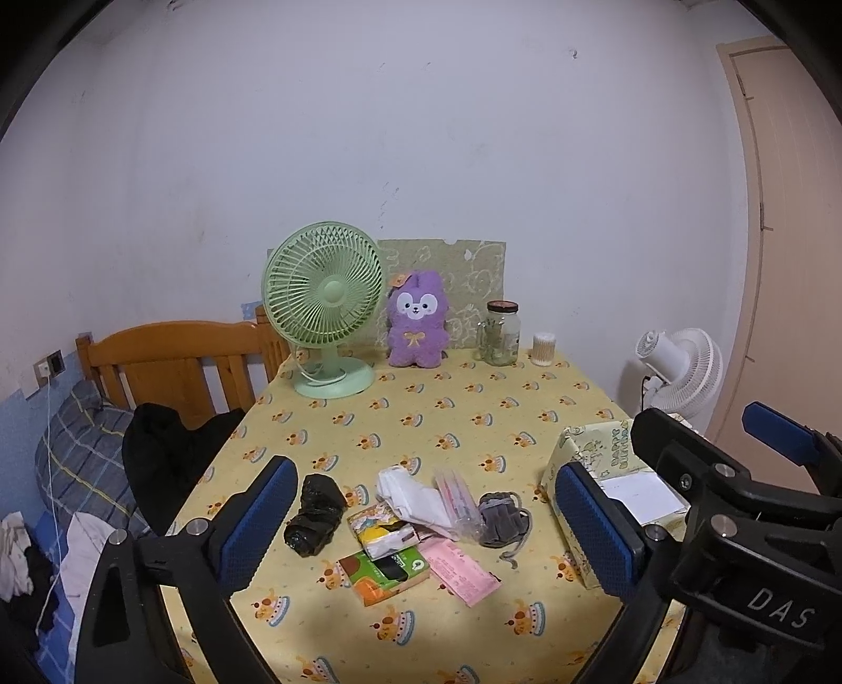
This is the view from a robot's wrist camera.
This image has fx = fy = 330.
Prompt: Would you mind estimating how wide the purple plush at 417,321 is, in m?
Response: 0.129 m

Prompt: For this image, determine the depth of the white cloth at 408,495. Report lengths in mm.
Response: 294 mm

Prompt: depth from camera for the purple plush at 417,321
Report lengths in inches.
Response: 28.0 in

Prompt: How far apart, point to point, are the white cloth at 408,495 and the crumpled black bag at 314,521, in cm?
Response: 11.3 cm

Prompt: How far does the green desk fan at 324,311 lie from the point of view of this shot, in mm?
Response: 502 mm

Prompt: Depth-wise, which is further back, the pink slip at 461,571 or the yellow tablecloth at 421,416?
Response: The yellow tablecloth

